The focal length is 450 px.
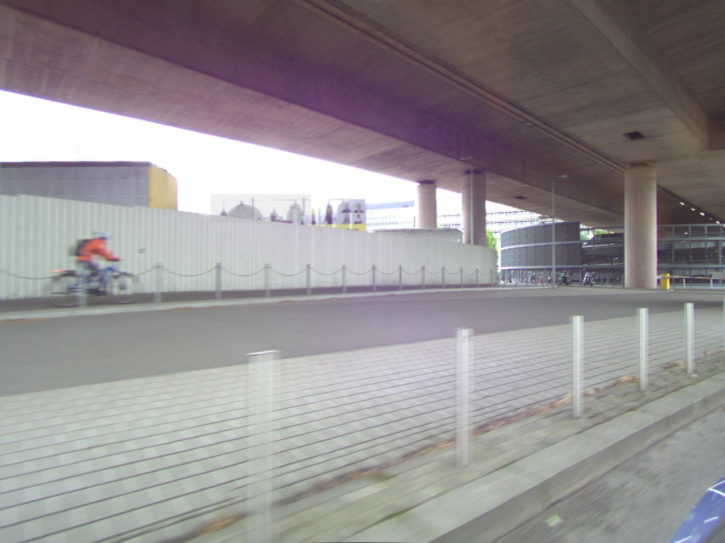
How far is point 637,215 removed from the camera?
1277 inches

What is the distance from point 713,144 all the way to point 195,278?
108 ft

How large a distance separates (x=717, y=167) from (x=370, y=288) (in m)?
32.8

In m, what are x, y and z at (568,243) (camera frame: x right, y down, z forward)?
(22.79, -3.02, 49.73)

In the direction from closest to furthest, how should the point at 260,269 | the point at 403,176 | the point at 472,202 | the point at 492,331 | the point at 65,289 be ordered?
the point at 492,331
the point at 65,289
the point at 260,269
the point at 472,202
the point at 403,176

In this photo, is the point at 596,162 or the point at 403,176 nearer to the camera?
the point at 403,176

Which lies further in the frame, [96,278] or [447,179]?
[447,179]

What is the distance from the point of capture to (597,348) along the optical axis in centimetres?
771

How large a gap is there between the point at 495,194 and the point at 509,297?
106 ft

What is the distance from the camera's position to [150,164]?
15777mm

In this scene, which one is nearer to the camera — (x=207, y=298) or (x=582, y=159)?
(x=207, y=298)

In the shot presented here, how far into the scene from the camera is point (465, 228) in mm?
35771

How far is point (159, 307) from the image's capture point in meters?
9.93

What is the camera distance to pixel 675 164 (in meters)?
34.1

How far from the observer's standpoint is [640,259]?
32.3 metres

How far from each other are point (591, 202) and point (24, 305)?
176 ft

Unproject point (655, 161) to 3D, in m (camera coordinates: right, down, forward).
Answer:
(21.77, -7.91, 33.36)

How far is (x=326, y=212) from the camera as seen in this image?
23035 millimetres

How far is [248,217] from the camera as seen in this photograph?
754 inches

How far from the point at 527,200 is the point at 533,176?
933 cm

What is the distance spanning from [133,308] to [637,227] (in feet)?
111

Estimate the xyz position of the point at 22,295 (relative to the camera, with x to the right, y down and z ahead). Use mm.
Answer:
(-8468, 578, 11217)

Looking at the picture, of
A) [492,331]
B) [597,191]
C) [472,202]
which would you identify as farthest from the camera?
[597,191]
